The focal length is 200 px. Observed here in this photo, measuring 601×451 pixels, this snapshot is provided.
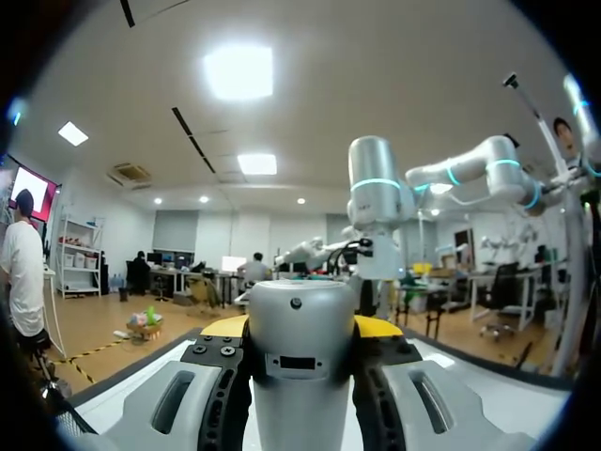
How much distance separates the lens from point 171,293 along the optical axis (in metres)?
4.000

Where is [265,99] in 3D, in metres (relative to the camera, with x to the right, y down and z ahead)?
(-0.424, -1.414, 1.736)

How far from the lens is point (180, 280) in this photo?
421.0 cm

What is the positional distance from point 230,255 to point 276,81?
13.030 feet

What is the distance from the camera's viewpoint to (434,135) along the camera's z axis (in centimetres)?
205.8

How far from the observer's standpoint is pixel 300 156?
2.938 m

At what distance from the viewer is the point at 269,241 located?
15.374 feet

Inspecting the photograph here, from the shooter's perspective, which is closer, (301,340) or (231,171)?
(301,340)

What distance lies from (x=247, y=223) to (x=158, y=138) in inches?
119.06

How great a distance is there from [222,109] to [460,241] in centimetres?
586.6

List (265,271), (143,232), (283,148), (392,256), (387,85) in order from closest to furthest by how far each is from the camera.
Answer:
(392,256) < (387,85) < (283,148) < (265,271) < (143,232)

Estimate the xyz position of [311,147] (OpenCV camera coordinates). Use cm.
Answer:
(8.6, -122.8, 270.8)

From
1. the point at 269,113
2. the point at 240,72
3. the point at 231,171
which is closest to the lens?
the point at 240,72

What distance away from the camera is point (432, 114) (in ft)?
5.511

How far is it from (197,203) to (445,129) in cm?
527.6

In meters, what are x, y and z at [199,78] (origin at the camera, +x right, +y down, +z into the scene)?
(-1.022, -1.491, 1.281)

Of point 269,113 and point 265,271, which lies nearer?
point 269,113

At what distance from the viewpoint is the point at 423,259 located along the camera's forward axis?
4103mm

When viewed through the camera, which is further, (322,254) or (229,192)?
(229,192)

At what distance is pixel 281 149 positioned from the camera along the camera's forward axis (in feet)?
9.008

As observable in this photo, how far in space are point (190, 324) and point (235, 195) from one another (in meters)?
2.857

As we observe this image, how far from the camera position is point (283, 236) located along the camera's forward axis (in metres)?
4.744

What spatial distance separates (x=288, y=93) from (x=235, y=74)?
600 mm
